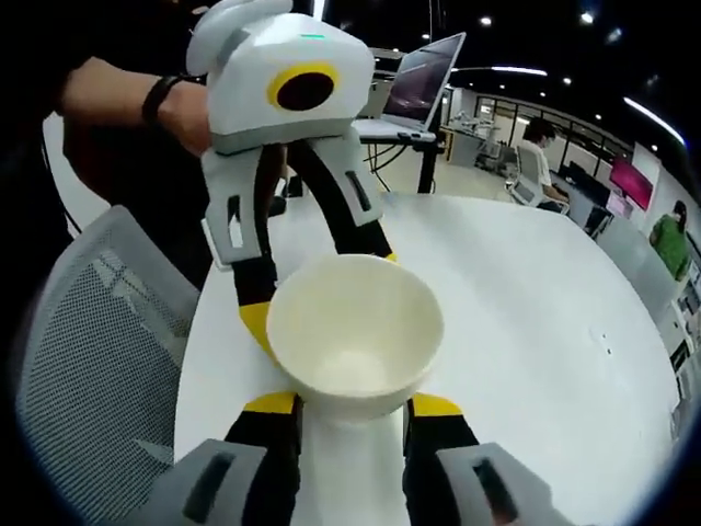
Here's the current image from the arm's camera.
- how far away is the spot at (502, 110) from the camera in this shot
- About 347 centimeters
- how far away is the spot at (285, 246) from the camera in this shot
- About 33 centimeters
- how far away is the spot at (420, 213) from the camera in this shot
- About 44 centimeters
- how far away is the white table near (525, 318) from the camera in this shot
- About 25 centimeters
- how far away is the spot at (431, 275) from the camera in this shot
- About 30 centimeters
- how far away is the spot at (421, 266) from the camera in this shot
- About 31 centimeters
